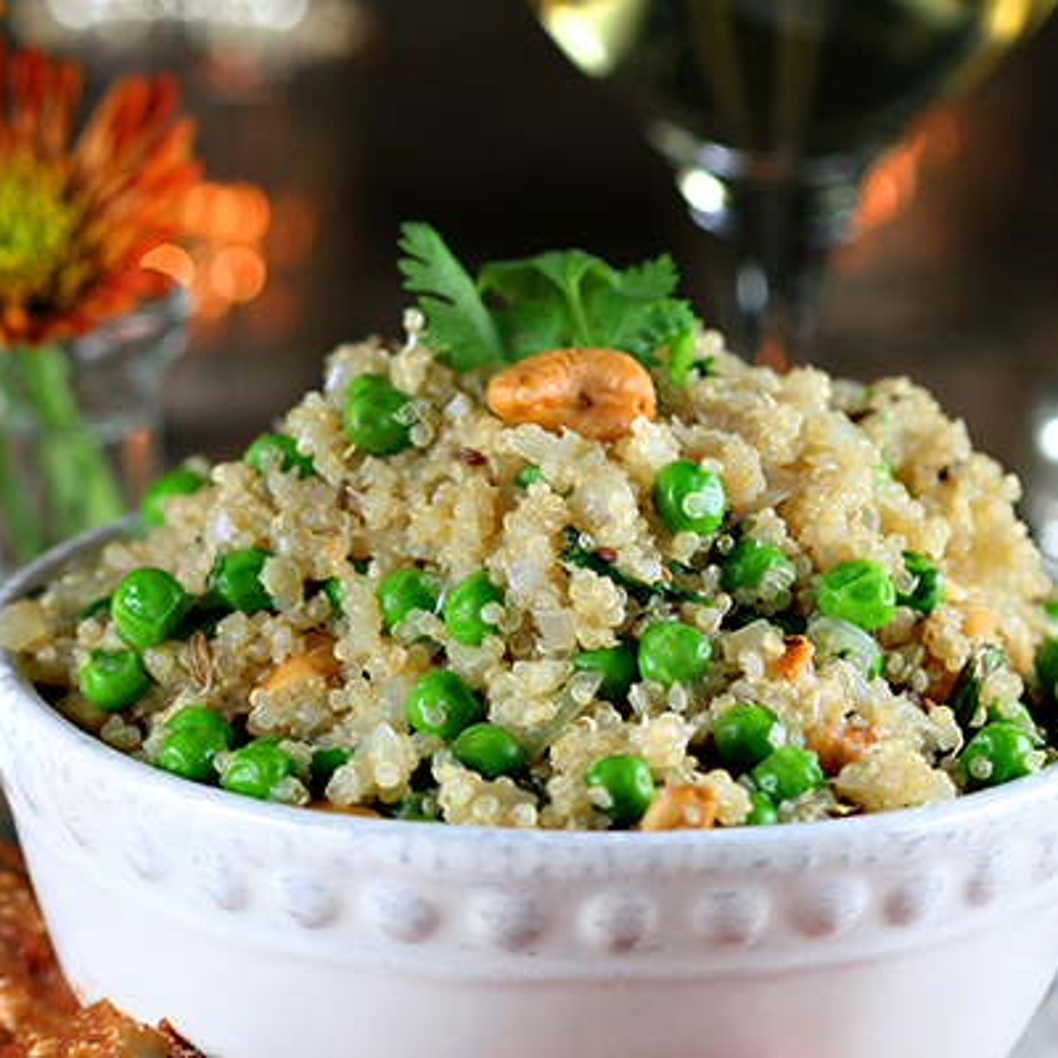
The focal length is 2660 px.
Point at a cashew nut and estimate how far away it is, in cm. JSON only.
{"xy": [575, 392], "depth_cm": 33.8}
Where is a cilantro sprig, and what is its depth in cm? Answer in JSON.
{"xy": [546, 305], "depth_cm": 36.5}
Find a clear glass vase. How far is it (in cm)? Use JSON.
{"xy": [17, 511], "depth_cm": 49.2}
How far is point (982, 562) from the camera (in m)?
0.357
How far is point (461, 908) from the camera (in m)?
0.316
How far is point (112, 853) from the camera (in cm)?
33.6
